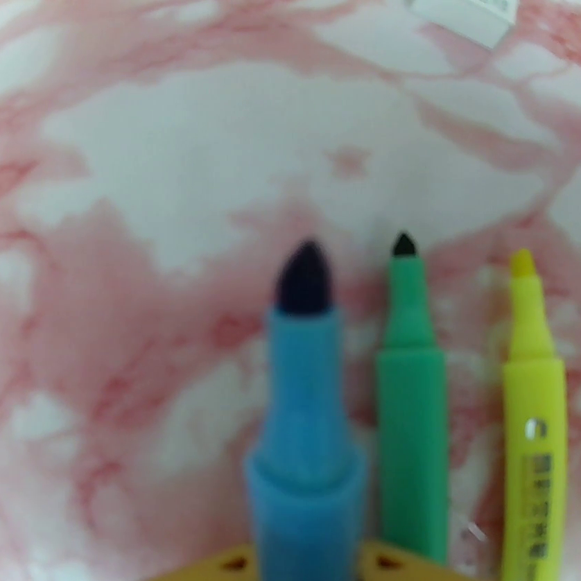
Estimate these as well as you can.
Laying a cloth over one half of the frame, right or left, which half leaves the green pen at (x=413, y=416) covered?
right
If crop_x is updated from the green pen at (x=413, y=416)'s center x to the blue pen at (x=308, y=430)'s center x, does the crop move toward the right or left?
left
